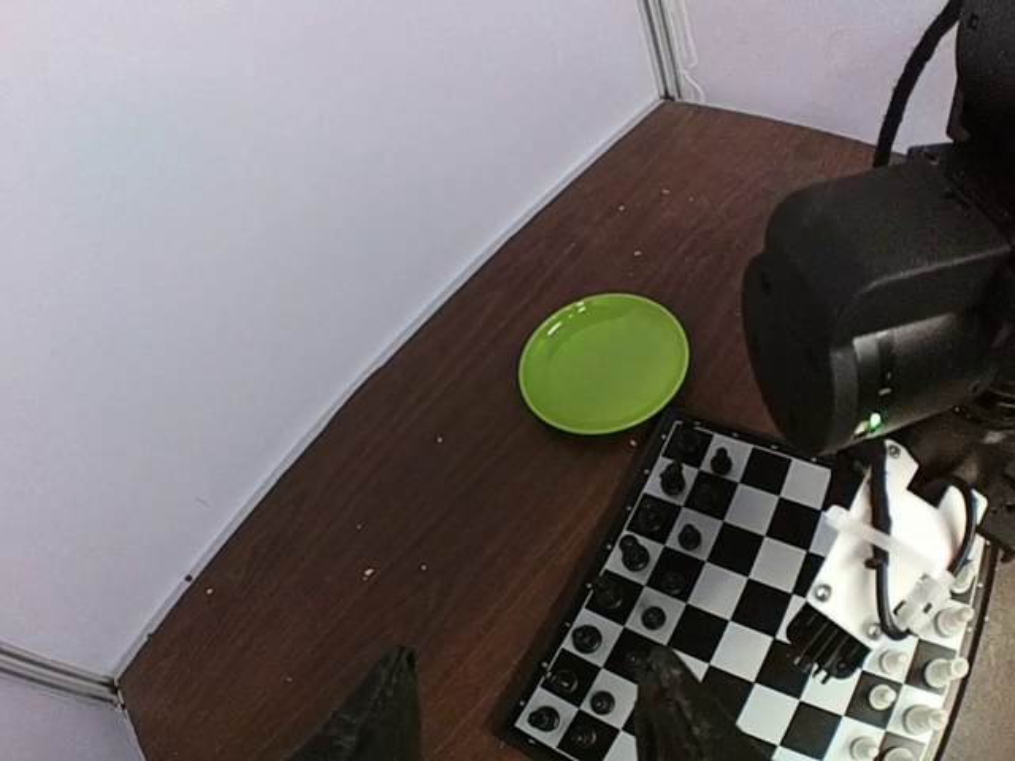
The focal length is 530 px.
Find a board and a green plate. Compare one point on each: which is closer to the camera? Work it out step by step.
Board: at (746, 579), depth ≈ 31.9 cm
Green plate: at (605, 363), depth ≈ 47.0 cm
Depths: 31.9 < 47.0
Closer: board
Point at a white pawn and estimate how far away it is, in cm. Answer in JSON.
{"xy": [942, 673], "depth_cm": 22.8}
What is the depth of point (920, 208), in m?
0.096
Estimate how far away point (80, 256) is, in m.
0.332
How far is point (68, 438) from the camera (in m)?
0.375
